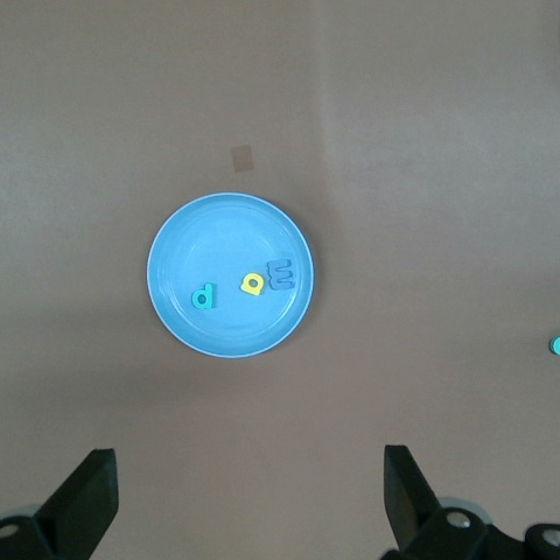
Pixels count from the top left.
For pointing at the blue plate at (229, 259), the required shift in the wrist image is up.
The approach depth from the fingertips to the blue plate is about 398 mm.
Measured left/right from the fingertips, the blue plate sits 54 mm to the left.
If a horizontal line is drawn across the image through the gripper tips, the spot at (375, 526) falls below it.
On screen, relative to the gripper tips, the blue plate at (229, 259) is higher.
